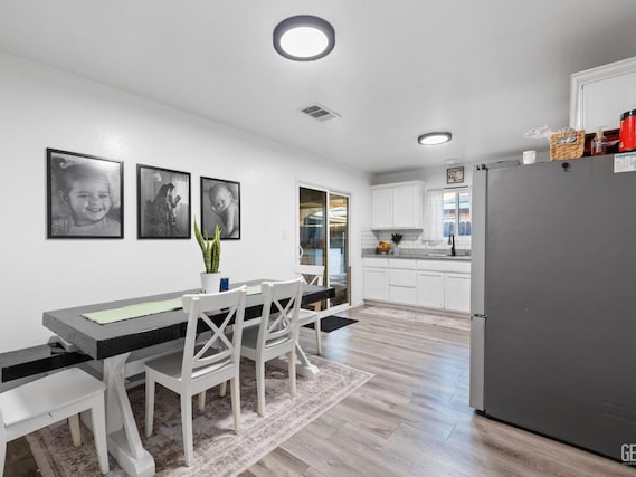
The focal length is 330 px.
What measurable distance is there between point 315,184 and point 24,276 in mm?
3428

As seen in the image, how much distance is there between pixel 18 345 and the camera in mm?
2083

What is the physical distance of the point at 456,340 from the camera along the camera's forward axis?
12.8 ft

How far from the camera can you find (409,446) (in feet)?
6.32

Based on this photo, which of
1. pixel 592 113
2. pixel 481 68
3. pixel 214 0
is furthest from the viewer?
pixel 481 68

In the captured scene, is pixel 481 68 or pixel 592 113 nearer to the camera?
pixel 592 113

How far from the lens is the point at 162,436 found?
196 cm

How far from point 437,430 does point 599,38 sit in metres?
2.59

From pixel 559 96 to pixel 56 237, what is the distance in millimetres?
4080

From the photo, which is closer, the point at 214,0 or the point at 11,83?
the point at 214,0

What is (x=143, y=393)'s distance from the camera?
2555 mm

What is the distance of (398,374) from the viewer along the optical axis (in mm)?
2899

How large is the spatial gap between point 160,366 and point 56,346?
74 centimetres

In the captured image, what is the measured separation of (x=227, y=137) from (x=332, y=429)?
2871 millimetres

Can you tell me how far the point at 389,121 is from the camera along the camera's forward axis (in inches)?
134

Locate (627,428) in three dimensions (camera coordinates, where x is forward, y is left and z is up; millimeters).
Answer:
(1767, -1620, -995)

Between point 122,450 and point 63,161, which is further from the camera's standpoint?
point 63,161

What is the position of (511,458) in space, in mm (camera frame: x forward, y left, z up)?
(1833, -1061, -1211)

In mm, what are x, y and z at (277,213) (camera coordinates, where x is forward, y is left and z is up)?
(4079, 509, 310)

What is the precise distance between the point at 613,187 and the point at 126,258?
328 centimetres

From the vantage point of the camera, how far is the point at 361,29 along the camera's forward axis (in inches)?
74.6

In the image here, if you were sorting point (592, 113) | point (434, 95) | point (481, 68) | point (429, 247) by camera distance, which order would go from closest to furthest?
point (592, 113) < point (481, 68) < point (434, 95) < point (429, 247)

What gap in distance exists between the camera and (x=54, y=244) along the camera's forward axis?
2230mm
